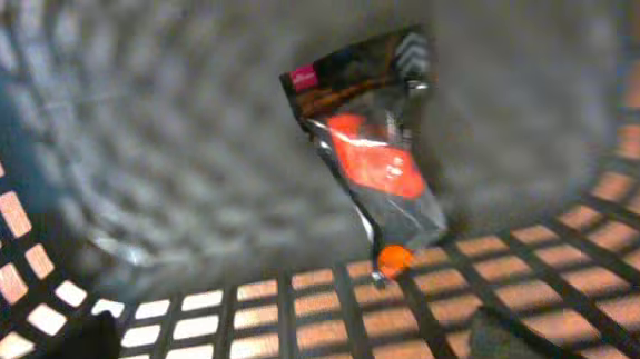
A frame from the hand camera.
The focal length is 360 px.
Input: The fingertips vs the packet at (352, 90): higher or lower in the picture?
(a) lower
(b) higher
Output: a
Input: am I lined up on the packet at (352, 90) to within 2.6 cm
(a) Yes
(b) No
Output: b
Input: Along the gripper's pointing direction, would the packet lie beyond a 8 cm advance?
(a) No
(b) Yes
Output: b
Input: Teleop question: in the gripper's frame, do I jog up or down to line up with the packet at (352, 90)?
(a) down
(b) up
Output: b
